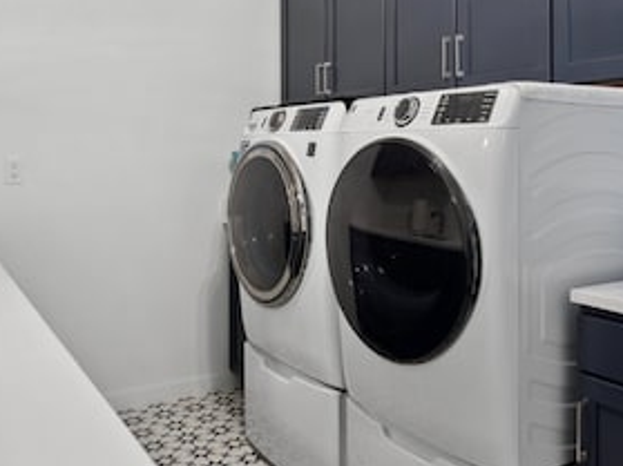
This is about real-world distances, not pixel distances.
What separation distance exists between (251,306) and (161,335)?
0.82 m

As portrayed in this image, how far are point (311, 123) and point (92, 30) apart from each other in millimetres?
1290

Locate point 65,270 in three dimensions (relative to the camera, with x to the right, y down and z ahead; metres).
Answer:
(-1.06, 0.16, 3.06)

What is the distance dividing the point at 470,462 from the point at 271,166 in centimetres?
116

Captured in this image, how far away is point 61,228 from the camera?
303cm

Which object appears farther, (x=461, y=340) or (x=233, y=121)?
(x=233, y=121)

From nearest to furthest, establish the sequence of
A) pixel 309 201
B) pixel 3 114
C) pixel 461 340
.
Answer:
pixel 461 340, pixel 309 201, pixel 3 114

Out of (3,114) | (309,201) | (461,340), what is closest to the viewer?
(461,340)

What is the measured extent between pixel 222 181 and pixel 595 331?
2.09 metres

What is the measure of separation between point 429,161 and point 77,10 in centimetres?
194

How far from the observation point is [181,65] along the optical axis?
324 centimetres

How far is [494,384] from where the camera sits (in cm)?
170

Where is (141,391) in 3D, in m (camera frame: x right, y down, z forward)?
(-0.77, 0.71, 3.29)

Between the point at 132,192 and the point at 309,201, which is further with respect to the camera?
the point at 132,192

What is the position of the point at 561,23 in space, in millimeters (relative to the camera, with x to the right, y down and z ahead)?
(746, -628, 2052)

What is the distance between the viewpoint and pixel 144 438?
2.91 meters

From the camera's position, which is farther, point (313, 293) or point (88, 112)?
point (88, 112)

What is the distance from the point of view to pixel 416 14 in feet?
8.49

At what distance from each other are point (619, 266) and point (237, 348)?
193 cm

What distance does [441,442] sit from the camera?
1.86 metres

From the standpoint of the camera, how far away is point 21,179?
2.92m

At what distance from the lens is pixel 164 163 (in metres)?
3.24

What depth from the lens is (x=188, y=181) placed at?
10.9ft
